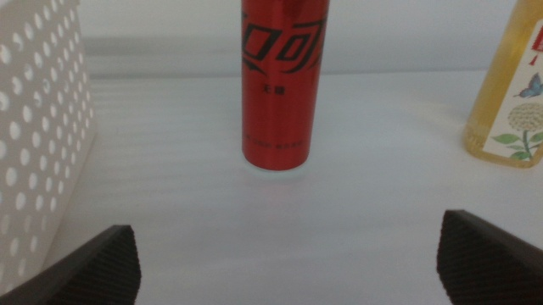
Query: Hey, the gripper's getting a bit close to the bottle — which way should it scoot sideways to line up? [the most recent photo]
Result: right
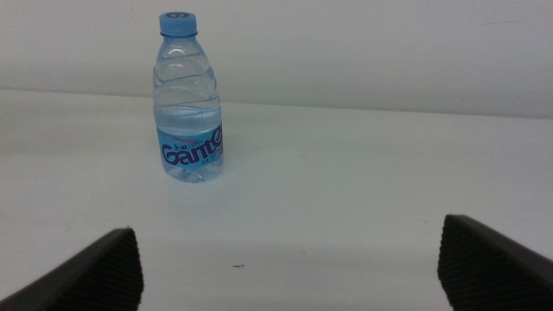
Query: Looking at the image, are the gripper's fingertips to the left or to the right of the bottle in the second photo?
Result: right
